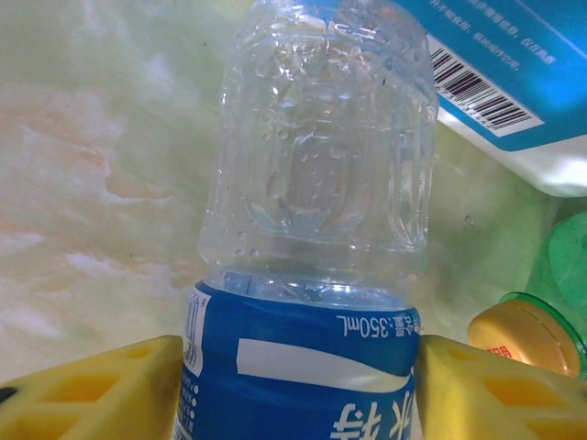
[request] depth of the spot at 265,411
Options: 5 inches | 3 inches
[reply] 3 inches
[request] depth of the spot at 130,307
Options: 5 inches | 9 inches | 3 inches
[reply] 5 inches
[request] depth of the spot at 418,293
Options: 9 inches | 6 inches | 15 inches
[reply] 6 inches
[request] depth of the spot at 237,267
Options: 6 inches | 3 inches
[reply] 3 inches
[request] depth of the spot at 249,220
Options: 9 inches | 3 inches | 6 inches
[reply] 3 inches
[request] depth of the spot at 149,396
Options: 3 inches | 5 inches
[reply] 3 inches
